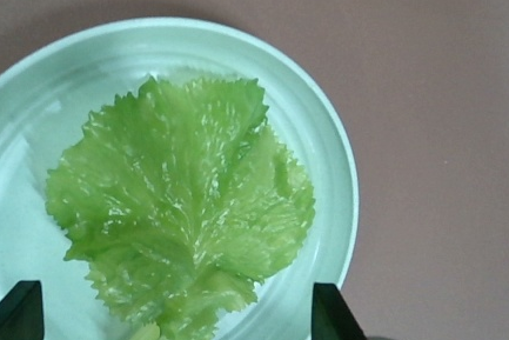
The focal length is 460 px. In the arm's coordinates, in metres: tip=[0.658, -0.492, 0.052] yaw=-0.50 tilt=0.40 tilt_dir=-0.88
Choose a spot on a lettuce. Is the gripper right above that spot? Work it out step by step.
Lettuce: at (178, 226)
Spot straight below the gripper: (146, 254)
Gap right in the picture ≈ 0.015 m
Gap up in the picture ≈ 0.010 m
Picture right, in the arm's axes = (cos(yaw), sin(yaw)) = (cos(-0.50), sin(-0.50)) = (0.878, -0.479)
Picture up, in the arm's axes = (-sin(yaw), cos(yaw)) = (0.479, 0.878)
Move = gap right × picture right + gap up × picture up = 0.015 × (0.878, -0.479) + 0.010 × (0.479, 0.878) = (0.018, 0.002) m
Goal = tip + move = (0.658, -0.492) + (0.018, 0.002) = (0.676, -0.490) m
Distance to move = √(0.018² + 0.002²) = 0.018 m
Lined up (within 0.02 m)? 0.018 < 0.02, so yes
